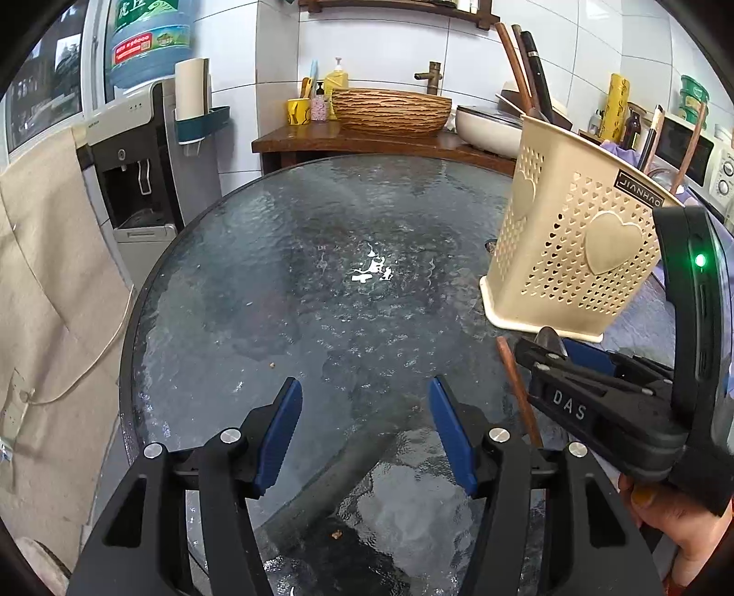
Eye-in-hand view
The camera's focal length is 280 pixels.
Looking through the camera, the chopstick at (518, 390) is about 168mm away.
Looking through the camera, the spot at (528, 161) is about 144mm away.
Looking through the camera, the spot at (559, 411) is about 97mm away.
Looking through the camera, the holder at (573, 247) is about 143mm away.
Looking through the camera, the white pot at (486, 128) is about 617mm away.
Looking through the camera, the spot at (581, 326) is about 191mm away.
